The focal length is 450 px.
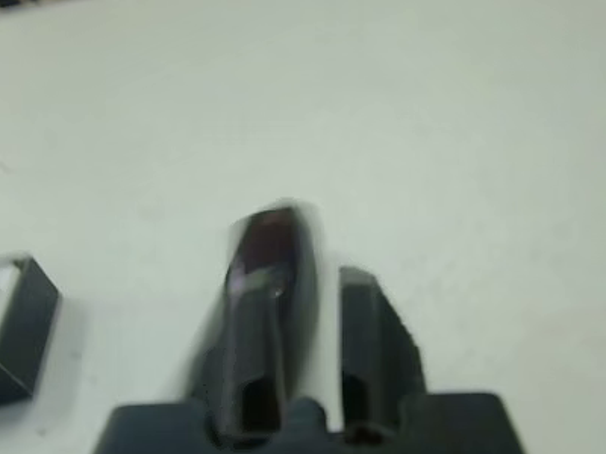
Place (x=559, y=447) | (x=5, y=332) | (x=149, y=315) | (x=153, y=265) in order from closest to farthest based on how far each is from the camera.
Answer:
(x=559, y=447) → (x=5, y=332) → (x=149, y=315) → (x=153, y=265)

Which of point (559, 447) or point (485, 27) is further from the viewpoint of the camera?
point (485, 27)

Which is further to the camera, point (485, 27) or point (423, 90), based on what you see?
point (485, 27)

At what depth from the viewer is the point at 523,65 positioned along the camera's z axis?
0.905 feet

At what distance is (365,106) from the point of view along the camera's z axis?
0.262 m

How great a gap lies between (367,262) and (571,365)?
0.073m

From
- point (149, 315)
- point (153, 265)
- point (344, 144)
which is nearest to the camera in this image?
point (149, 315)

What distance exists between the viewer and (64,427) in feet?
0.421

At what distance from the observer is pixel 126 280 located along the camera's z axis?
177 mm

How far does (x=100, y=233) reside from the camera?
20.4cm

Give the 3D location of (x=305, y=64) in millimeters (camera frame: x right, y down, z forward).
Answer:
(2, -107, 322)

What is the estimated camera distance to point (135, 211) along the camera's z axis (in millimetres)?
214

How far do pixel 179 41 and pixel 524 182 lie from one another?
0.313 m

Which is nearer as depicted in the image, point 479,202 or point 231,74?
point 479,202

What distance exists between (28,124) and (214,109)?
0.420 ft

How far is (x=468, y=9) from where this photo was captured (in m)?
0.360

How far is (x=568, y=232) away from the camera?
0.163 meters

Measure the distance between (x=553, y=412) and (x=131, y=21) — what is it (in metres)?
0.487

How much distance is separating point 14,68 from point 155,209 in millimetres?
291

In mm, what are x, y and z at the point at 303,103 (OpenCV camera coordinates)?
(1, -71, 276)

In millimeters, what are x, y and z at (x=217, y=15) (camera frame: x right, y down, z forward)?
(-76, -187, 440)

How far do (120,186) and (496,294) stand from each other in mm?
183

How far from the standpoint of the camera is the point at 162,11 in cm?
47.5
